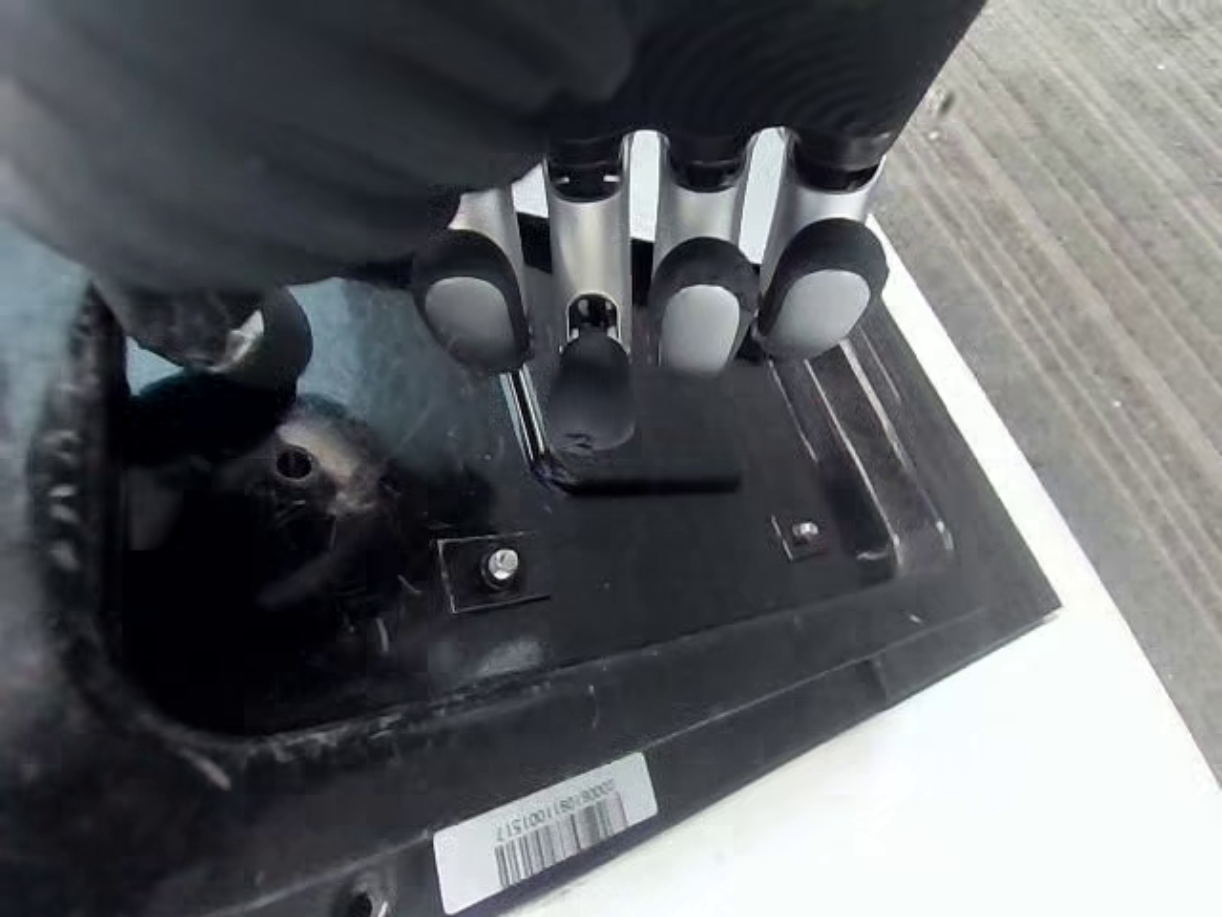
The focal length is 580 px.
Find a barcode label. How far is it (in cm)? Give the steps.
Location: (545, 835)
Edges: (438, 876), (654, 789)
Span in pixels = sqrt((654 - 438)^2 + (876 - 789)^2) = 233 px
True span: about 4.7 cm
Depth = focal length * true span / span in pixels = 580 * 4.7 / 233 = 11.7 cm
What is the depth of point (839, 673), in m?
0.161
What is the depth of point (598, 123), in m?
0.064
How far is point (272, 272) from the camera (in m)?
0.077
